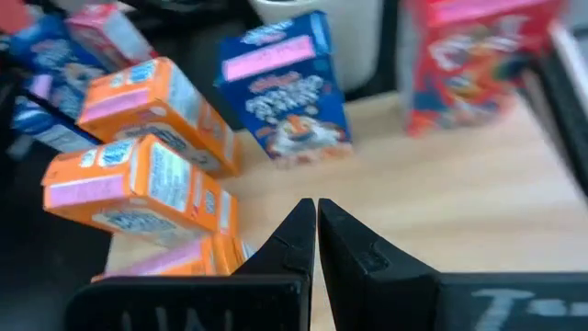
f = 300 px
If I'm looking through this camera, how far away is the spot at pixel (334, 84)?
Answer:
19.1 cm.
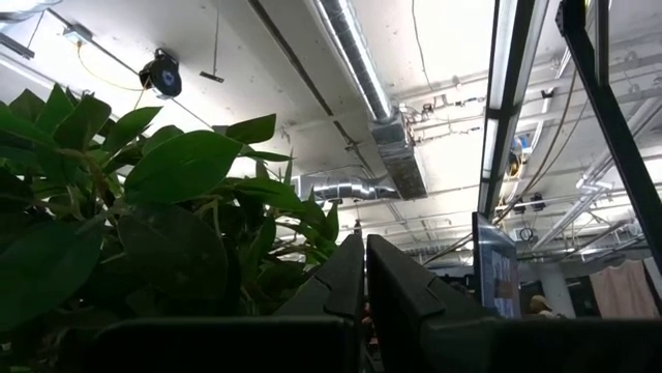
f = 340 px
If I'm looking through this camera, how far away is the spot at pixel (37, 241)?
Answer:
10.3 cm.
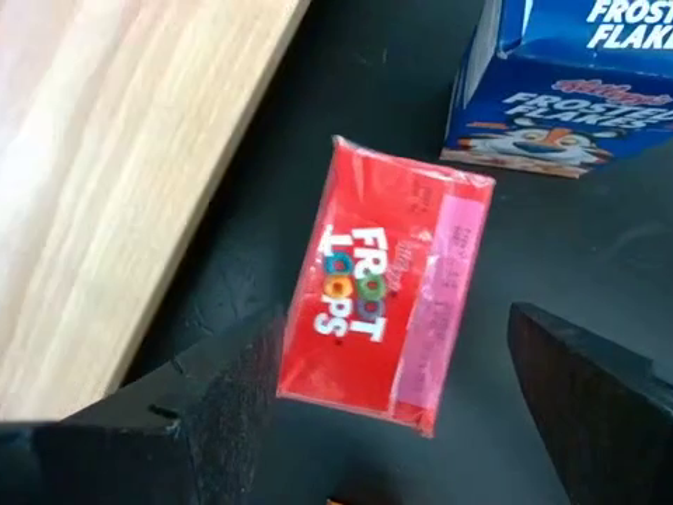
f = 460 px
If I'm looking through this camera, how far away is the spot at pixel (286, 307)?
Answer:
23.6 cm.
